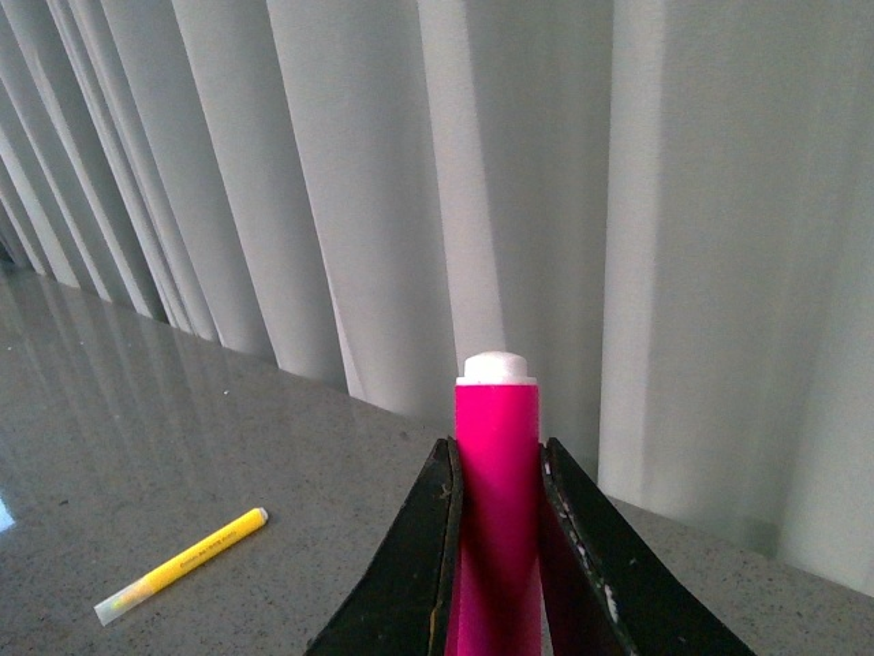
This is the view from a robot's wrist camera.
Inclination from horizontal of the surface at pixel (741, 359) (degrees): 88
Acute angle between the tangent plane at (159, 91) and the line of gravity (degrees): 4
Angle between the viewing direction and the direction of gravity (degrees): 65
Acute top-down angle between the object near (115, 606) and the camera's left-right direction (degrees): 43
